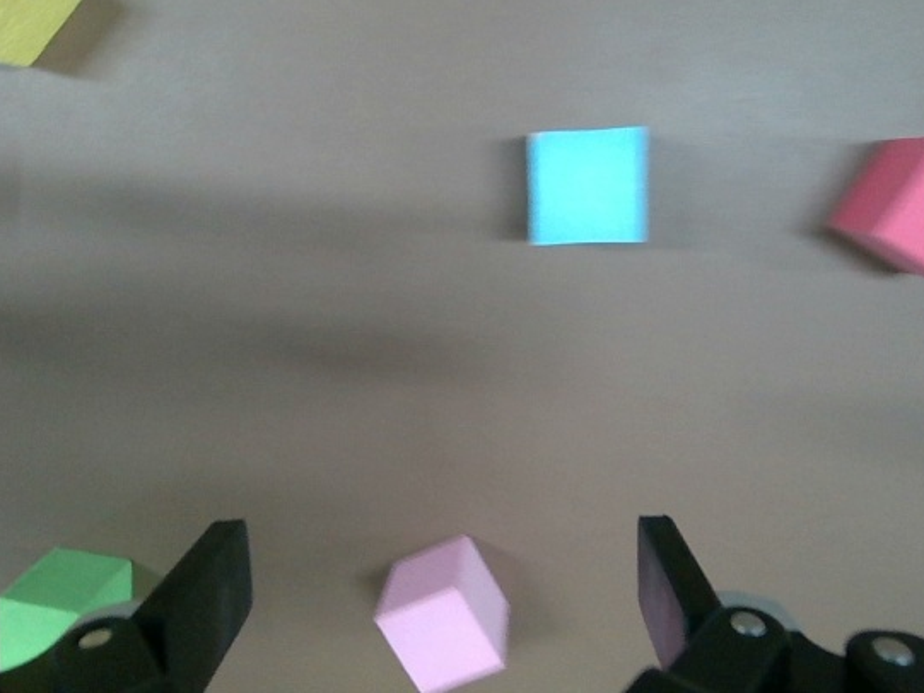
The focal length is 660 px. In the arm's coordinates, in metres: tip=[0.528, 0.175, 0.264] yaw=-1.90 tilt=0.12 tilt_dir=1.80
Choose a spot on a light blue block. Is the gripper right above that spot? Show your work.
Light blue block: pixel (584, 173)
Spot straight below the gripper: (511, 304)
Gap right in the image: about 0.043 m
Gap up in the image: about 0.083 m
Image right, in the arm's axes = (cos(yaw), sin(yaw)) = (cos(-1.90), sin(-1.90)) = (-0.323, -0.946)
Image up, in the arm's axes = (-sin(yaw), cos(yaw)) = (0.946, -0.323)
Move = gap right * image right + gap up * image up = 0.043 * (-0.323, -0.946) + 0.083 * (0.946, -0.323) = (0.065, -0.067) m
Goal = tip + move = (0.528, 0.175) + (0.065, -0.067) = (0.593, 0.108) m
Distance to move = sqrt(0.065^2 + (-0.067)^2) = 0.093 m
Lined up (within 0.02 m)? 0.093 >= 0.02, so no
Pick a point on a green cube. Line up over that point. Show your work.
Green cube: pixel (69, 582)
Spot straight below the gripper: (511, 304)
Gap right in the image: about -0.302 m
Gap up in the image: about -0.190 m
Image right, in the arm's axes = (cos(yaw), sin(yaw)) = (cos(-1.90), sin(-1.90)) = (-0.323, -0.946)
Image up, in the arm's axes = (-sin(yaw), cos(yaw)) = (0.946, -0.323)
Move = gap right * image right + gap up * image up = -0.302 * (-0.323, -0.946) + (-0.190) * (0.946, -0.323) = (-0.082, 0.347) m
Goal = tip + move = (0.528, 0.175) + (-0.082, 0.347) = (0.446, 0.522) m
Distance to move = sqrt((-0.082)^2 + 0.347^2) = 0.357 m
Lined up already (within 0.02 m)? 0.357 >= 0.02, so no
